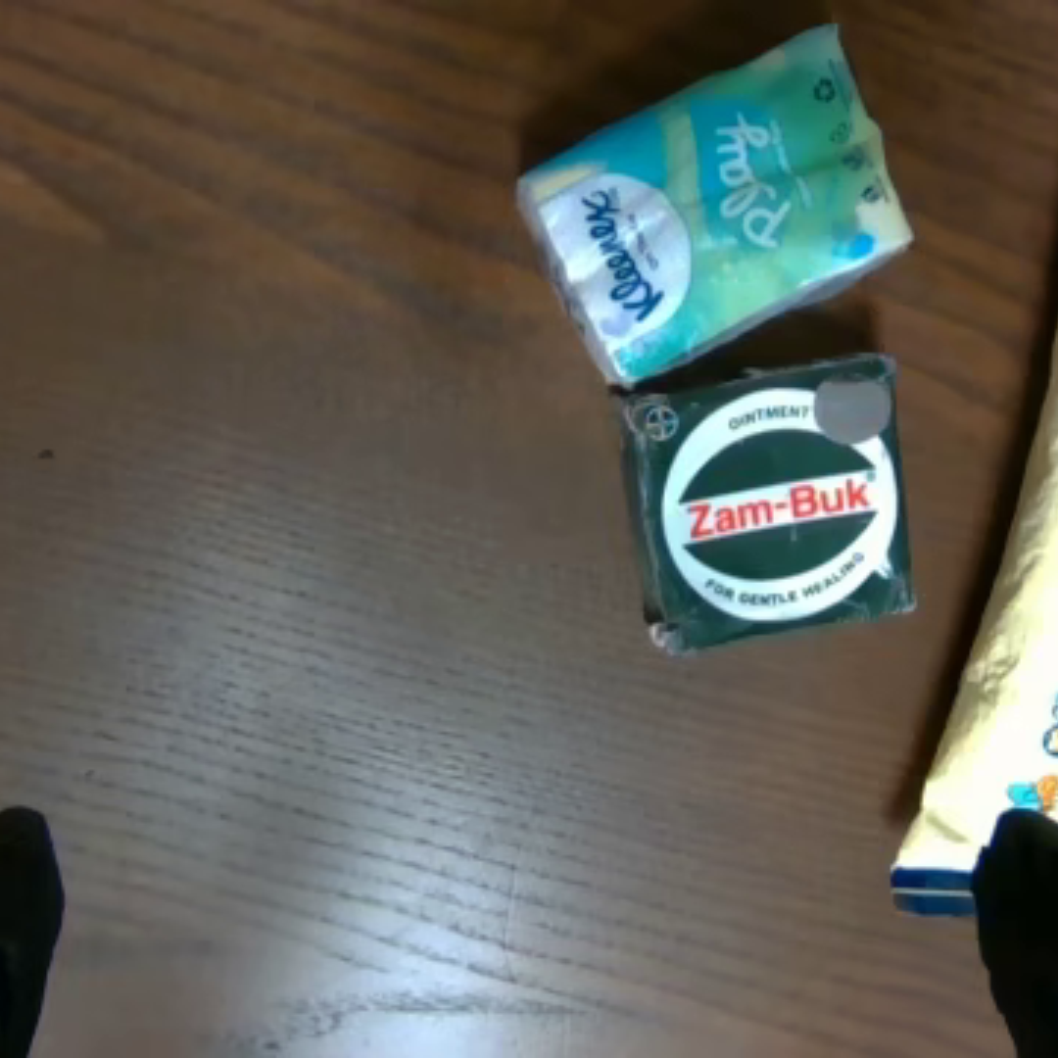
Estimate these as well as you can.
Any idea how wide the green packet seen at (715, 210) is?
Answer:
I'd estimate 2.0 in.
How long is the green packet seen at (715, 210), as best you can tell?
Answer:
I'd say 3.0 in.
